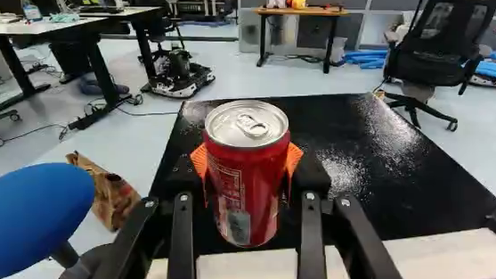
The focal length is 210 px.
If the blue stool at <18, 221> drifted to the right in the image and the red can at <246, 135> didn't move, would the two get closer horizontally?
yes
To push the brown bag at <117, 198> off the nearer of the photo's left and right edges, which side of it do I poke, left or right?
right
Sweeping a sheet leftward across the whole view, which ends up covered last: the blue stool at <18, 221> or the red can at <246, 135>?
the blue stool
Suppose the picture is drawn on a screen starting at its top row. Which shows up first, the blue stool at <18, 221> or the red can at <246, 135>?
the red can
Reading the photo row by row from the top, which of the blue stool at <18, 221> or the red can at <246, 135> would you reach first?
the red can
